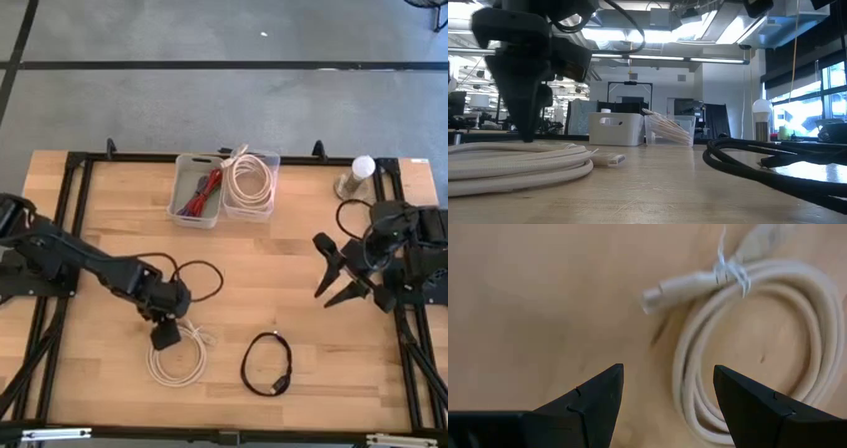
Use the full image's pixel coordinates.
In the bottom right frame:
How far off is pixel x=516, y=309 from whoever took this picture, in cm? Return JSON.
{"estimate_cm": 10.8}

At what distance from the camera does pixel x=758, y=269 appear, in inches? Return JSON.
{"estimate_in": 5.2}

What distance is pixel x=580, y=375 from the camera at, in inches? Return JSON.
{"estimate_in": 4.9}

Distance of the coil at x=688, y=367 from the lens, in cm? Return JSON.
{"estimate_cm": 12.8}

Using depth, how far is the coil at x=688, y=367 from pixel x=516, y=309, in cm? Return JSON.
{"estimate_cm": 10.5}

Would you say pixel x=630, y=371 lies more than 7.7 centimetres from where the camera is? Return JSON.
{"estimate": true}

